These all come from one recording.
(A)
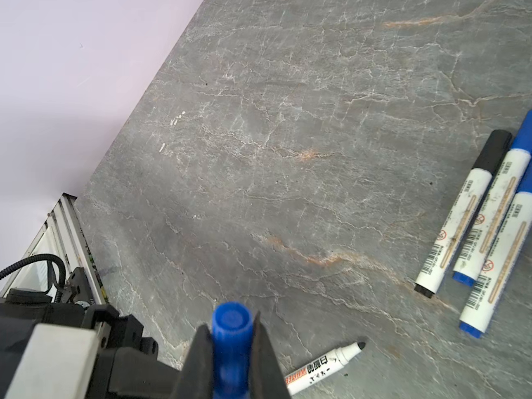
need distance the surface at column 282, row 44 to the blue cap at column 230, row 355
411 millimetres
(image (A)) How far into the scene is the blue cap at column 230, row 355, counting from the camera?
83 millimetres
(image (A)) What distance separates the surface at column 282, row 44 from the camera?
403 millimetres
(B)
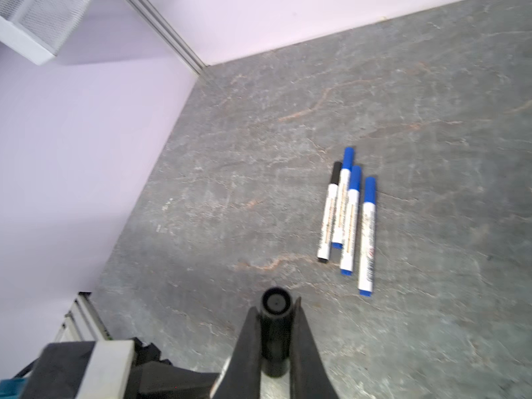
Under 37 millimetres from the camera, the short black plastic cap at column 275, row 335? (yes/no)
No
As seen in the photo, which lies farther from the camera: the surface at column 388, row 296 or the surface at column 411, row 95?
The surface at column 411, row 95
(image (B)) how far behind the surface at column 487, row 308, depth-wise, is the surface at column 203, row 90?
467 millimetres
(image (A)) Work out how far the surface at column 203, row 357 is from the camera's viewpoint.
74 millimetres
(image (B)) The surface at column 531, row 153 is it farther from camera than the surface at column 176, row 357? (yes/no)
No
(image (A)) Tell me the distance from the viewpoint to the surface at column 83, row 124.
544 millimetres
